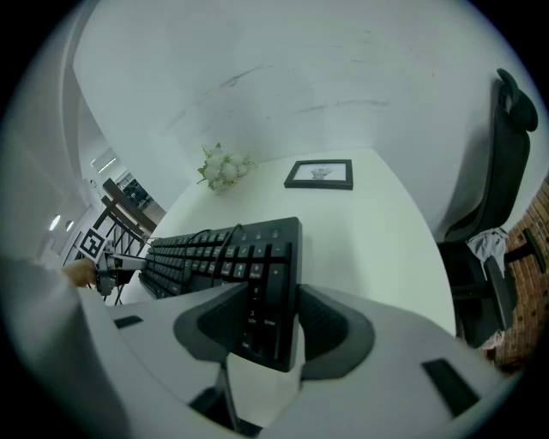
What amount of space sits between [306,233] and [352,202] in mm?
108

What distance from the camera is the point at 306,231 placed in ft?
0.702

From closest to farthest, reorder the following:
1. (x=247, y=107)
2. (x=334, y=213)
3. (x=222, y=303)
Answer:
1. (x=222, y=303)
2. (x=334, y=213)
3. (x=247, y=107)

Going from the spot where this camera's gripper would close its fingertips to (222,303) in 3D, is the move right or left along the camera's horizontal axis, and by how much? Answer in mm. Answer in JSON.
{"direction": "left", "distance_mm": 28}

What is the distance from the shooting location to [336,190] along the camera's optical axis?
0.252 m

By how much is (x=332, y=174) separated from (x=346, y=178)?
0.035 meters

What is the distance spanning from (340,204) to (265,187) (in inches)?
7.67

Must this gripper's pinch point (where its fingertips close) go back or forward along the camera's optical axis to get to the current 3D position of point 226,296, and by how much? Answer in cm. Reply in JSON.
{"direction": "back", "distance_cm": 2.5}

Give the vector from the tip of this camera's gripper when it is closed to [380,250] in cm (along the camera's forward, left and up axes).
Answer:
(4.7, -15.7, 0.9)

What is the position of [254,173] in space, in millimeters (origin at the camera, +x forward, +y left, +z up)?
(413, 73, 155)

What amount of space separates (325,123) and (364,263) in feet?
1.244

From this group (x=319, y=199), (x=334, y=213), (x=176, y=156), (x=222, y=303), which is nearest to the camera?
(x=222, y=303)

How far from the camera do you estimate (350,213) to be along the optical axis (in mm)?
209

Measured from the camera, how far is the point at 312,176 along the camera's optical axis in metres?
0.290

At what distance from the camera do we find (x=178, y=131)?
15.31 inches

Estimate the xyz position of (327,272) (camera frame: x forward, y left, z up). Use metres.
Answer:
(0.163, -0.070, -0.072)

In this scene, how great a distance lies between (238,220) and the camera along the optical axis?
285 mm

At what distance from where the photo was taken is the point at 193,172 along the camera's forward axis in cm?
54.1

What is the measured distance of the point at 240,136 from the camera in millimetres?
389

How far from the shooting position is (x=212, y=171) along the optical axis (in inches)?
13.60

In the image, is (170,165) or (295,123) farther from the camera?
(170,165)

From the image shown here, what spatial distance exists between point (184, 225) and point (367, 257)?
17.94 inches

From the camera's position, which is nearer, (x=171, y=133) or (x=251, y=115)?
(x=251, y=115)

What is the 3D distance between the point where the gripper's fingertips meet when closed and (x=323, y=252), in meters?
0.109

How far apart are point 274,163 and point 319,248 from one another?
33.6 cm

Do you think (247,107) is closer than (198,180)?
Yes

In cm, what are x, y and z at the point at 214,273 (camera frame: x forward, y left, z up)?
(12.3, 6.6, -5.6)
